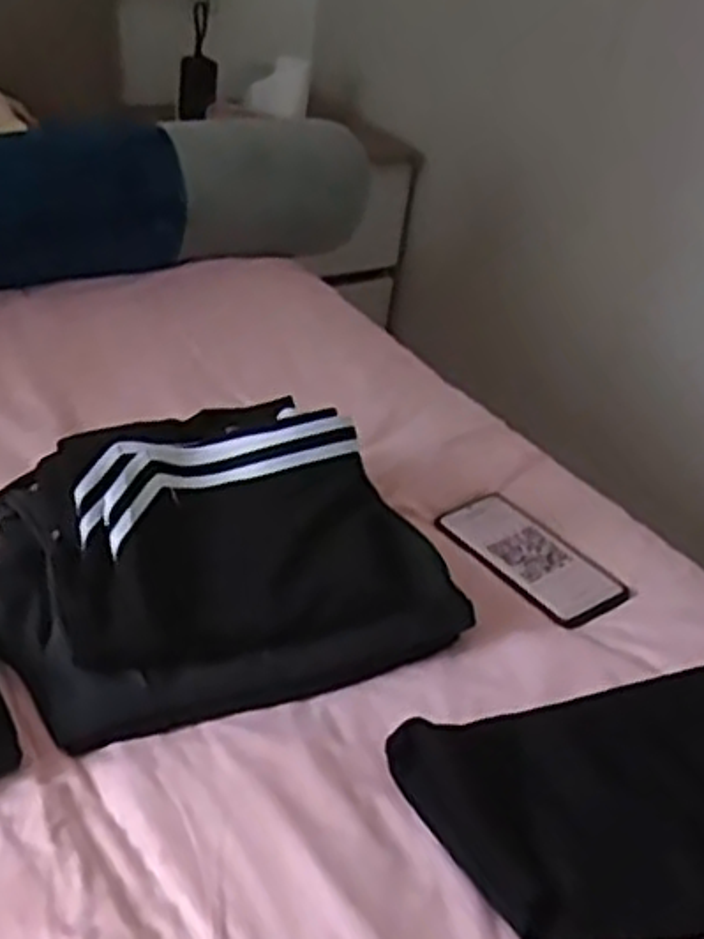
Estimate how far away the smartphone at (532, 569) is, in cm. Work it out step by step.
Opposite edges: (464, 503), (605, 612)
Real size across the view: about 15.4 cm
Size in the image = sqrt((605 - 464)^2 + (612 - 503)^2) = 178 px
Focal length: about 1070 px
Distance from the camera = focal length * real size / size in the image = 1070 * 15.4 / 178 = 92.6 cm
